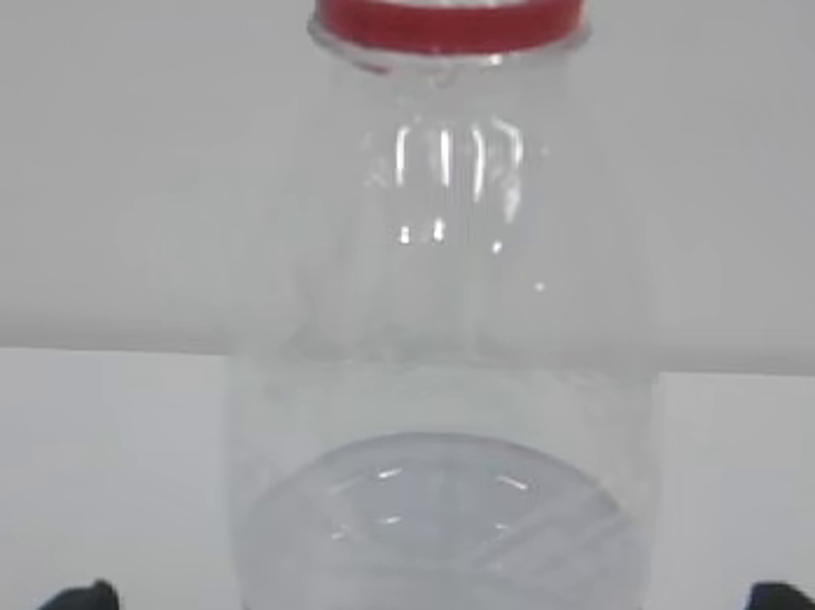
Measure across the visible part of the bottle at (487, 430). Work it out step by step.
True size ≈ 15.3 cm
Edges: (230, 430), (655, 430)
Size in pixels = 655 - 230 = 425 px
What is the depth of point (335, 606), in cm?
15.2
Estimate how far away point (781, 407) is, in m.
0.43
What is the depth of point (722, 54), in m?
0.39
